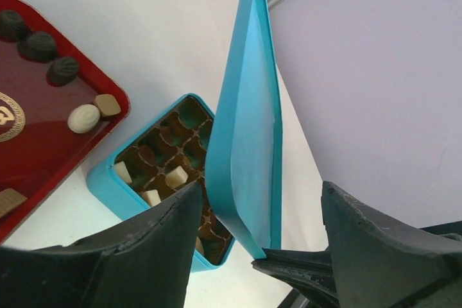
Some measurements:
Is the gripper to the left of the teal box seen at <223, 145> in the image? nope
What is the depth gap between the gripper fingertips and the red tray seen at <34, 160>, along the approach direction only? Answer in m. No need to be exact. 0.09 m
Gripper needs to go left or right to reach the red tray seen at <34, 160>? left
